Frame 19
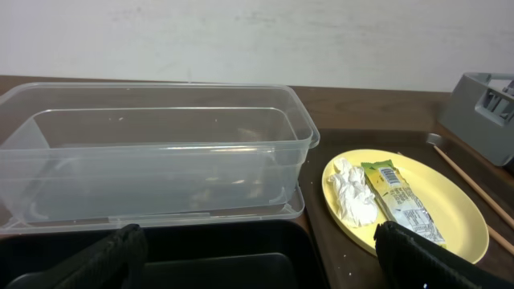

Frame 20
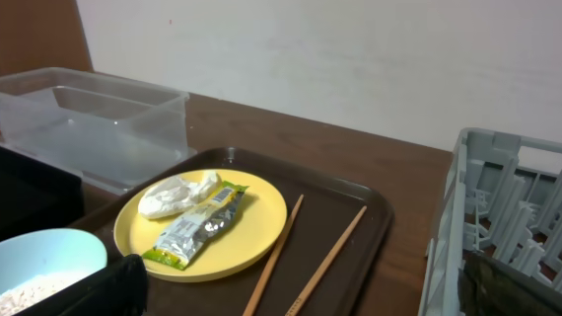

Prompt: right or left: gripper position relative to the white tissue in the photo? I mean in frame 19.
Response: left

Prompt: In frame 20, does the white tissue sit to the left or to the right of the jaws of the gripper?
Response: left

